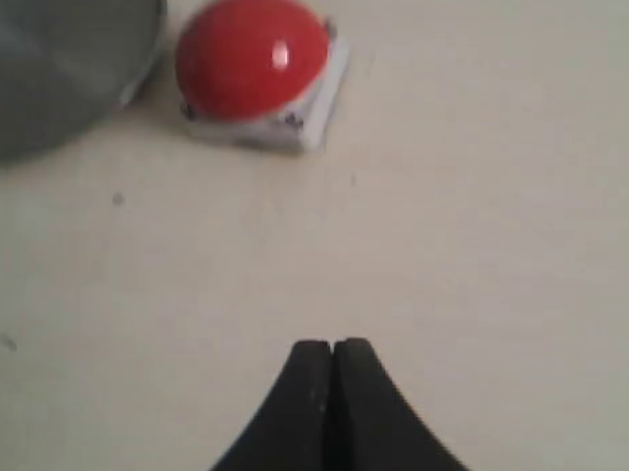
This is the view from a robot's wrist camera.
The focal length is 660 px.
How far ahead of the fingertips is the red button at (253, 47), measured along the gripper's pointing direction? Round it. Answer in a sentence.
The remaining forward travel before the fingers are even with the red button at (253, 47) is 26 cm.

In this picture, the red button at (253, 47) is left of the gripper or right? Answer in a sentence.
Relative to my fingers, the red button at (253, 47) is on my left.

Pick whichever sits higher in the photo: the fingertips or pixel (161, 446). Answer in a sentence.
The fingertips are higher in the photo.

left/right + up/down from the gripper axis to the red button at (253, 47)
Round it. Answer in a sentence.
The alignment correction needed for the red button at (253, 47) in the gripper frame is 4 cm to the left and 3 cm up.

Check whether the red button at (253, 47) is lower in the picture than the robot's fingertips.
No.

